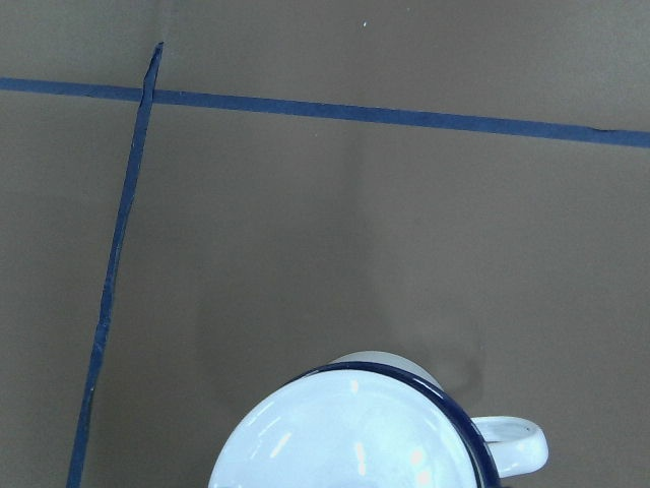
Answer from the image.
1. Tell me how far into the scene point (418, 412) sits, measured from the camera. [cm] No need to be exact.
Roughly 18cm from the viewpoint.
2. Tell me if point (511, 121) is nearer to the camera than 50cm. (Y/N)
Y
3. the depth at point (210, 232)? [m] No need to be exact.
That's 0.32m.
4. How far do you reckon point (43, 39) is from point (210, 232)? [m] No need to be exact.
Approximately 0.21m.
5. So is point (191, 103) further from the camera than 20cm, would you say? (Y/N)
Y
